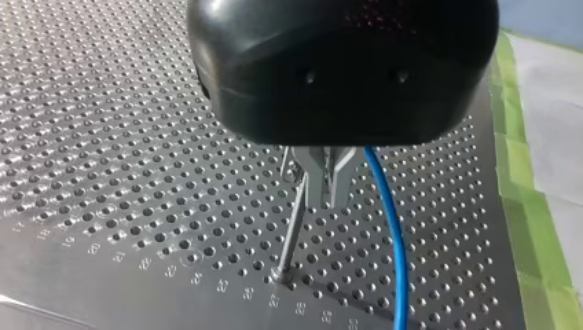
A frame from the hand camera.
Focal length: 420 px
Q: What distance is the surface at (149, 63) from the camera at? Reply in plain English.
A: 493 millimeters from the camera.
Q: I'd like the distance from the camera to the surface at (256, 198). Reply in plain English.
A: Roughly 374 millimeters from the viewpoint.
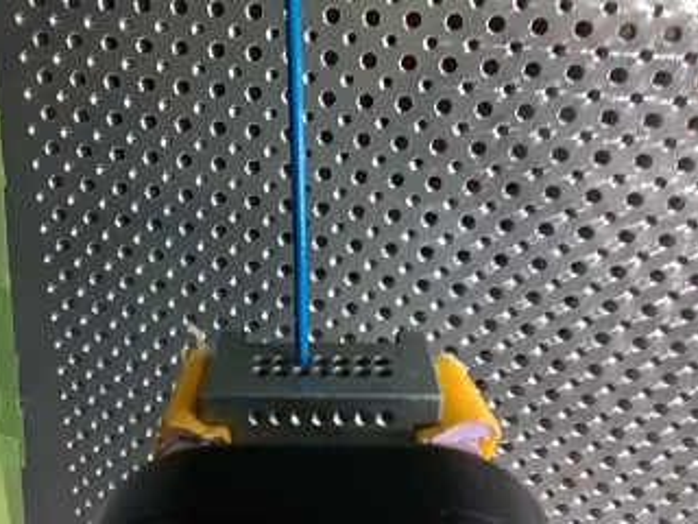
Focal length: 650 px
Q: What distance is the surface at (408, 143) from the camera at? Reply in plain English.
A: 351 millimeters from the camera.
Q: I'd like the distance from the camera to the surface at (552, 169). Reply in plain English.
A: Roughly 347 millimeters from the viewpoint.
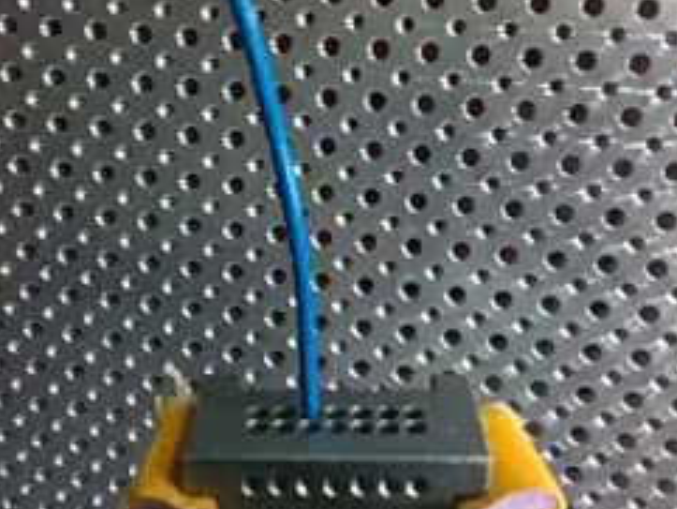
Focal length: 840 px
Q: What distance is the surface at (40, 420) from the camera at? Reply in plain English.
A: 423 millimeters from the camera.
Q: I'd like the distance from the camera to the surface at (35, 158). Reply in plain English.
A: Roughly 384 millimeters from the viewpoint.
